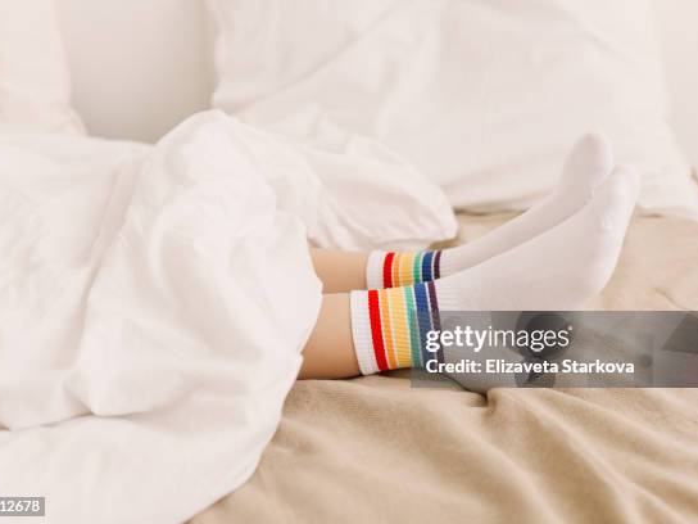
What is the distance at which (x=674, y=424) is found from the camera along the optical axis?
0.66 metres

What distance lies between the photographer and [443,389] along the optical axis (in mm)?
734

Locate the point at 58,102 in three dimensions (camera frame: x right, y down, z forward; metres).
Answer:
(-0.48, -0.26, 1.27)

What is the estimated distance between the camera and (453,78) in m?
1.19

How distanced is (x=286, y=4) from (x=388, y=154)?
307mm

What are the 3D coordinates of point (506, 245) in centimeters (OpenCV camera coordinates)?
(18, -2, 90)

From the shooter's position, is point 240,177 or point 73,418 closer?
point 73,418

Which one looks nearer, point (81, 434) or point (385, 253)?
point (81, 434)

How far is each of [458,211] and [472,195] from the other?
0.04 m

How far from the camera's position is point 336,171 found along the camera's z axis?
1.02 m

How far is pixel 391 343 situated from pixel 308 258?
13cm

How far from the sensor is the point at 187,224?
2.35 feet

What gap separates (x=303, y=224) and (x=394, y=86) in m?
0.39

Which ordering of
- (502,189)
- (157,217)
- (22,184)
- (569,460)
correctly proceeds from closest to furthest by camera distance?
(569,460) < (157,217) < (22,184) < (502,189)

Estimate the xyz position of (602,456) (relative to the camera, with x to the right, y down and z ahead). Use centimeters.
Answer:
(20, 15, 61)

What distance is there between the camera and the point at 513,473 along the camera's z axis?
0.58 metres

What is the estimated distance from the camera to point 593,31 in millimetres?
1159

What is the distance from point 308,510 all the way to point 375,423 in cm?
12

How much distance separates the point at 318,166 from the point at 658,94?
581 millimetres

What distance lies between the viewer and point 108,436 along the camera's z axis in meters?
0.60

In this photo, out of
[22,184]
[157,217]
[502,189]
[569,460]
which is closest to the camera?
[569,460]

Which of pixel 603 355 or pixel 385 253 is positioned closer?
pixel 603 355

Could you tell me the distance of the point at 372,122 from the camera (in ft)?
3.78
